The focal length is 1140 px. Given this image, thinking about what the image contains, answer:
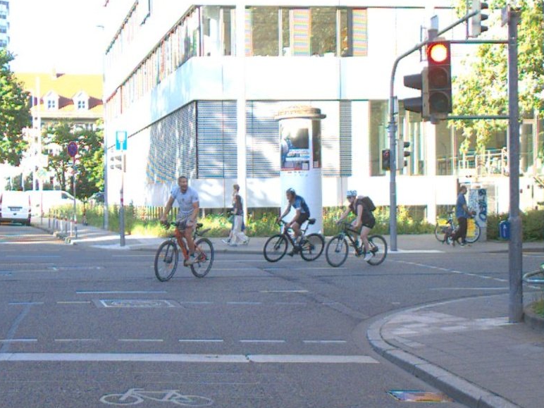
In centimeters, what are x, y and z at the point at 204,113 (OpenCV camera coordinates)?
(-282, -358, 4706)

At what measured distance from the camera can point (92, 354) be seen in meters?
11.4

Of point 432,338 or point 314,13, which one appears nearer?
point 432,338

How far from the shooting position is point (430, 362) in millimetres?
10933

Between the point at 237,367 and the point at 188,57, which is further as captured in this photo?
the point at 188,57

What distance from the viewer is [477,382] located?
9.69m

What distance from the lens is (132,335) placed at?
12.9 meters

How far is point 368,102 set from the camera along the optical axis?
48.7m

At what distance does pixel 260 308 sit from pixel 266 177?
31723 mm

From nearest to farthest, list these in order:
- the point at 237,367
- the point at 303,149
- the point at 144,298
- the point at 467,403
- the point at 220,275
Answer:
the point at 467,403, the point at 237,367, the point at 144,298, the point at 220,275, the point at 303,149

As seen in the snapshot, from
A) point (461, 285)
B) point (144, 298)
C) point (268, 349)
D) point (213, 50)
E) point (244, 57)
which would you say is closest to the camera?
point (268, 349)

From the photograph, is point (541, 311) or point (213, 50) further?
point (213, 50)

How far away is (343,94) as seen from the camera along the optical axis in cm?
4828

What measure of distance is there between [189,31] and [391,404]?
4133 centimetres

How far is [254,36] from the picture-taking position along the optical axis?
5249 centimetres

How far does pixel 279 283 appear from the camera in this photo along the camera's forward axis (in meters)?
20.0

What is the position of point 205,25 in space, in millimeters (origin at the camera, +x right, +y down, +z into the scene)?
(-3044, -7767, 51843)

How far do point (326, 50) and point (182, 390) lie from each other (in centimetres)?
4434

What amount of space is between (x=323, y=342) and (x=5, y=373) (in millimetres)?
3880

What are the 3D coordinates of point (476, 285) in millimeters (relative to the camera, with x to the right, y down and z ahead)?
(3452, 1328, 19739)

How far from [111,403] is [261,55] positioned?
146ft

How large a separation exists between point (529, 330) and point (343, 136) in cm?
3588

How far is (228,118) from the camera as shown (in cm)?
4731
